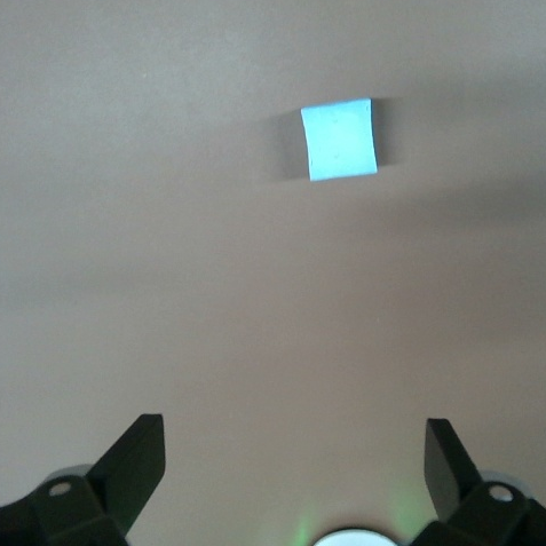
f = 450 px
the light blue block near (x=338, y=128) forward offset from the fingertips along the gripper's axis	0.229 metres.
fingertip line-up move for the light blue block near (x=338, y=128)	0.023 metres to the right / 0.168 metres up.
